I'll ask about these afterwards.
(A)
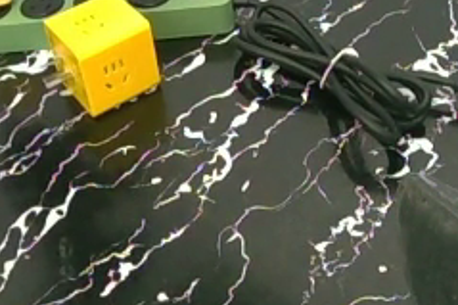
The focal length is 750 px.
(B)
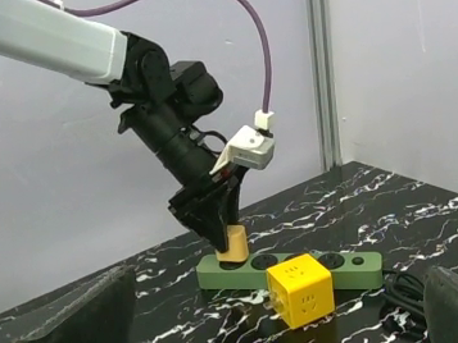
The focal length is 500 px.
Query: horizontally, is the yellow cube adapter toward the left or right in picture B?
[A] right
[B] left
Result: [A]
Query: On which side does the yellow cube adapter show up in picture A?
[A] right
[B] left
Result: [B]
